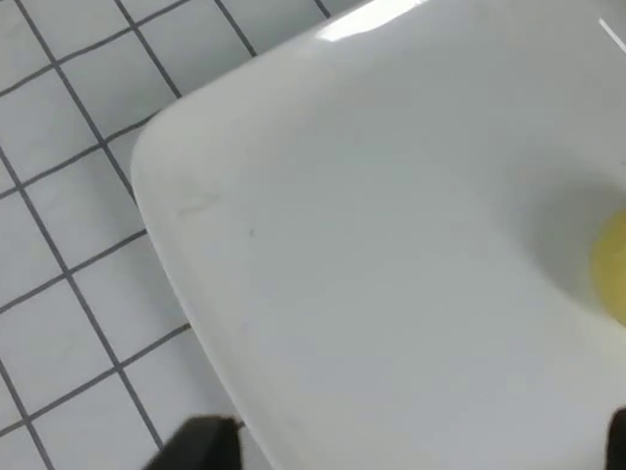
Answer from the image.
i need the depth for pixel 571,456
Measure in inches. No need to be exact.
16
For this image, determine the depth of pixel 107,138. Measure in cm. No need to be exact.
50
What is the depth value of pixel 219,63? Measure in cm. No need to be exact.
51
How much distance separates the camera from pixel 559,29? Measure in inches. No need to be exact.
19
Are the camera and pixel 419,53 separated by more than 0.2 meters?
yes
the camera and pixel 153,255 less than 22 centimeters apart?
no
